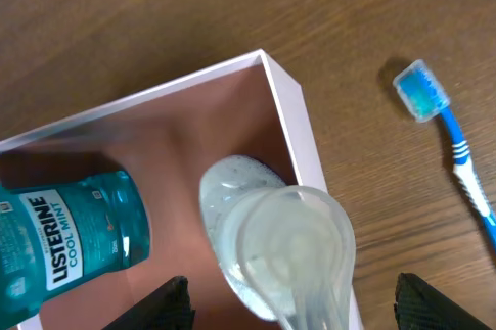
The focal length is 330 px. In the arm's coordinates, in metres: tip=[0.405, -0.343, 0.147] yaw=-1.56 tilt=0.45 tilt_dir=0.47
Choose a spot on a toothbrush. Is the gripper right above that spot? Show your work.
Toothbrush: pixel (420, 91)
Going straight down, the gripper lands at: (340, 210)
Error right in the image ≈ 0.052 m
Error up in the image ≈ 0.082 m
Image right, in the arm's axes = (cos(yaw), sin(yaw)) = (cos(-1.56), sin(-1.56)) = (0.011, -1.000)
Image up, in the arm's axes = (-sin(yaw), cos(yaw)) = (1.000, 0.011)
Move = error right × image right + error up × image up = 0.052 × (0.011, -1.000) + 0.082 × (1.000, 0.011) = (0.083, -0.051) m
New position = tip + move = (0.405, -0.343) + (0.083, -0.051) = (0.488, -0.394) m
Distance to move = √(0.083² + (-0.051)²) = 0.097 m
Lined up (within 0.02 m)? 0.097 ≥ 0.02, so no
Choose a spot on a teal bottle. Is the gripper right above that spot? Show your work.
Teal bottle: pixel (58, 234)
Going straight down, the gripper lands at: (340, 210)
Error right in the image ≈ -0.159 m
Error up in the image ≈ -0.007 m
Image right, in the arm's axes = (cos(yaw), sin(yaw)) = (cos(-1.56), sin(-1.56)) = (0.011, -1.000)
Image up, in the arm's axes = (-sin(yaw), cos(yaw)) = (1.000, 0.011)
Move = error right × image right + error up × image up = -0.159 × (0.011, -1.000) + (-0.007) × (1.000, 0.011) = (-0.009, 0.159) m
New position = tip + move = (0.405, -0.343) + (-0.009, 0.159) = (0.396, -0.184) m
Distance to move = √((-0.009)² + 0.159²) = 0.159 m
Lined up (within 0.02 m)? 0.159 ≥ 0.02, so no
